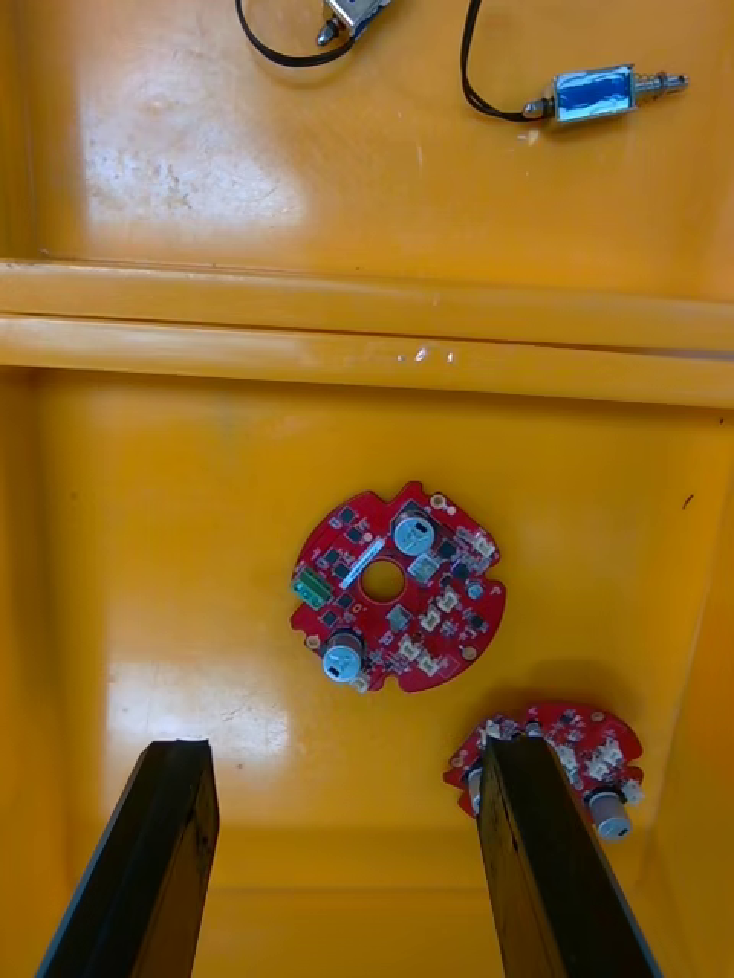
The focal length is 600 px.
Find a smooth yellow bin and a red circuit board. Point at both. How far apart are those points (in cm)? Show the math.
Smooth yellow bin: pixel (205, 303), depth ≈ 17.8 cm
Red circuit board: pixel (435, 627), depth ≈ 26.2 cm
Difference across the image ≈ 14.2 cm
Depth difference = 26.2 - 17.8 = 8.4 cm
Total distance = √(difference across the image² + depth difference²) = √(14.2² + 8.4²) = 16.5 cm
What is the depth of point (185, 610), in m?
0.271
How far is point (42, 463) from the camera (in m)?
0.251
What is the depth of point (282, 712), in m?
0.285
